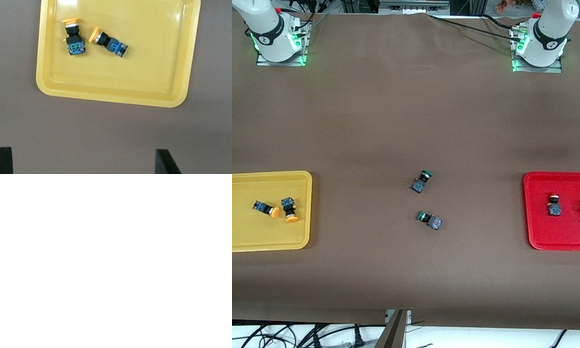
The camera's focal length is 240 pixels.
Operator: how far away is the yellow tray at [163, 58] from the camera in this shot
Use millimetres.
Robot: About 560 millimetres from the camera.
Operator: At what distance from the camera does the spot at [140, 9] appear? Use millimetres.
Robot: About 533 millimetres.
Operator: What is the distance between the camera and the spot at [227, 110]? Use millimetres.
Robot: 590 millimetres.
